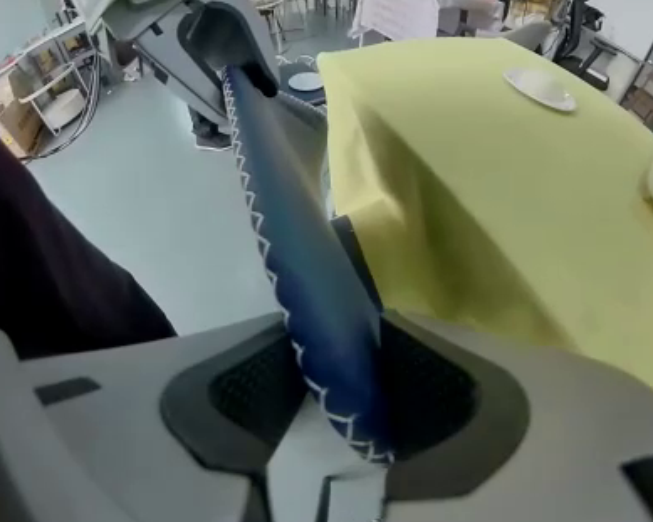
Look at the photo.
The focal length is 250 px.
Depth of the point at column 487, row 4 from the viewer?
approximately 32.9 in
Depth of the point at column 172, row 234 from the viewer?
approximately 45.1 in
Depth of the point at column 512, row 108 from the viewer?
approximately 10.9 in
Depth of the point at column 465, row 272 from the viewer?
approximately 10.2 in
Depth of the point at column 177, row 83 from the viewer?
approximately 5.3 in
Depth of the point at column 348, row 57 from the viewer?
approximately 13.9 in
Depth estimate for the point at column 163, row 198, please.
approximately 48.5 in
Calculate the distance from the point at column 163, row 198 to the point at column 172, row 234.
approximately 10.0 in
